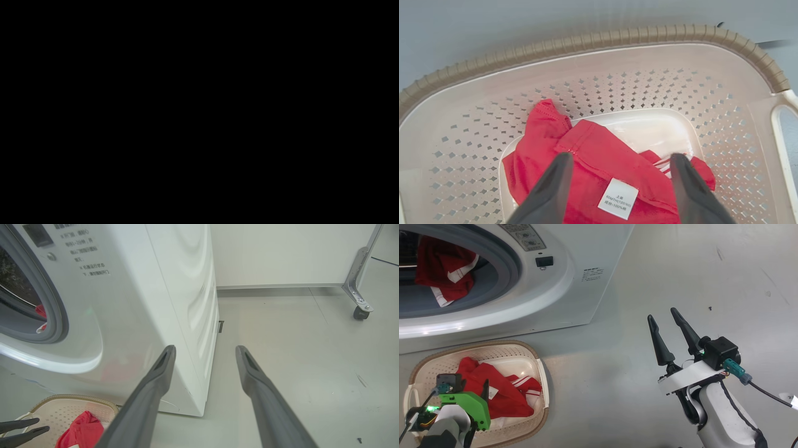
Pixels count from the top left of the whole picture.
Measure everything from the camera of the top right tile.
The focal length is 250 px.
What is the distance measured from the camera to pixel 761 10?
228mm

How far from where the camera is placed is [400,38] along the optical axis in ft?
0.529

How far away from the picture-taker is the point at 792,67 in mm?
351

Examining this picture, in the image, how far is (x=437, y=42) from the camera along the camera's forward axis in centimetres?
17.1

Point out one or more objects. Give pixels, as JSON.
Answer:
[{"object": "basket", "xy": [586, 44]}]
